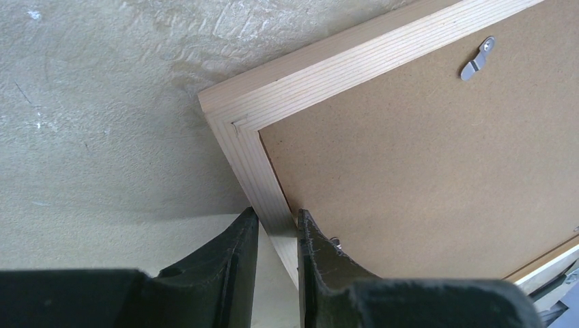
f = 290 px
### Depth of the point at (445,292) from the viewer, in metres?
It's 0.032 metres away.

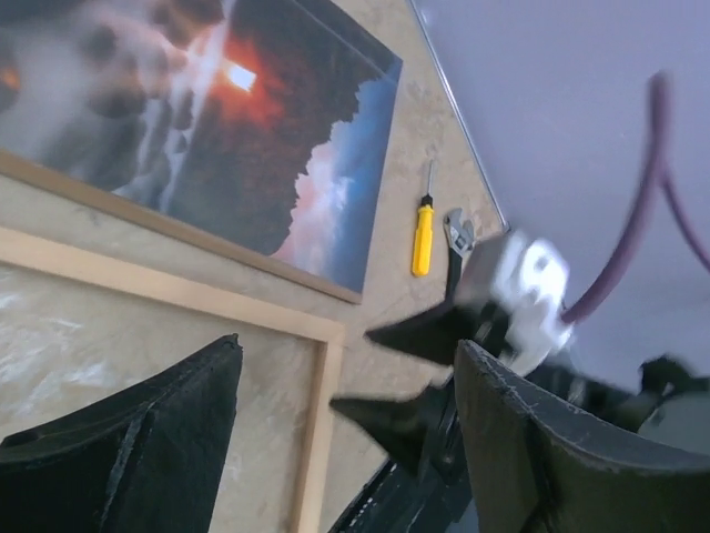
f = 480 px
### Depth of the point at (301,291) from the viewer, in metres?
It's 0.449 metres away.

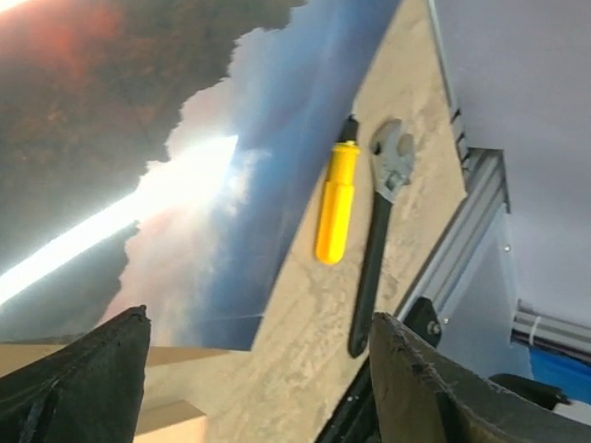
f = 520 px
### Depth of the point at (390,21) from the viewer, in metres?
It's 0.377 metres away.

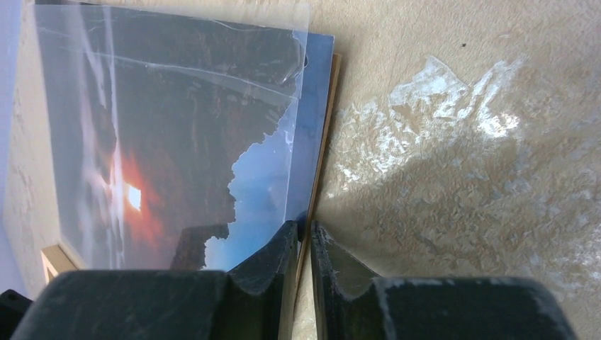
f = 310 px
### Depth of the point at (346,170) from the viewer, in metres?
It's 0.136 metres away.

